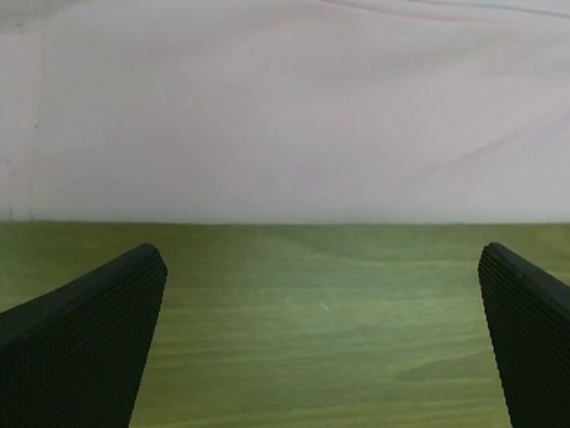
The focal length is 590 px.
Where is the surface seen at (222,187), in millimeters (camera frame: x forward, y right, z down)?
(238, -25, -11)

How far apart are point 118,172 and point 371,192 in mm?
105

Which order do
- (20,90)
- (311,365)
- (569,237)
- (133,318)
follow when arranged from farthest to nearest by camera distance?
1. (569,237)
2. (311,365)
3. (20,90)
4. (133,318)

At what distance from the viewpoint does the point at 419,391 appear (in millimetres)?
280

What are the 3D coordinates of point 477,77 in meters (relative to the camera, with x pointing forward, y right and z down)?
(0.263, 0.090, -0.064)

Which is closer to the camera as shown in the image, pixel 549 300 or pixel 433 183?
pixel 549 300

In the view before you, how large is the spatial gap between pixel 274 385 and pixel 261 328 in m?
0.027

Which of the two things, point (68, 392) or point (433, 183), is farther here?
point (433, 183)

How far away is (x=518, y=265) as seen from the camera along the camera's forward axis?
4.77 inches

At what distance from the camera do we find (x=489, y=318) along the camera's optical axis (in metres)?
0.141

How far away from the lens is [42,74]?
0.699ft

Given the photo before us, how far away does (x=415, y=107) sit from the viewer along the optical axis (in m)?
0.256

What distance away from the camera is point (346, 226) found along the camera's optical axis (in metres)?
0.257

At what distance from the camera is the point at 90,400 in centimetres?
11.4

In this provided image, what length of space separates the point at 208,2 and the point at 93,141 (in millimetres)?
68

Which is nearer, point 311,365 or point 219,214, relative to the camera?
point 219,214

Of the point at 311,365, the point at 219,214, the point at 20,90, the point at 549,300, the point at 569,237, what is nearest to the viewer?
the point at 549,300

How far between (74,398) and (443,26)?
21.7cm

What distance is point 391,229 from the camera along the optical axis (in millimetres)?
263

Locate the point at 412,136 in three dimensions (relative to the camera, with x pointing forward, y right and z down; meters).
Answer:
(0.258, 0.057, -0.035)

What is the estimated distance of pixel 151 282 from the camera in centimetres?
14.7

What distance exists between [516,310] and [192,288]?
5.89 inches

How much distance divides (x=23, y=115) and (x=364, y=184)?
135 mm
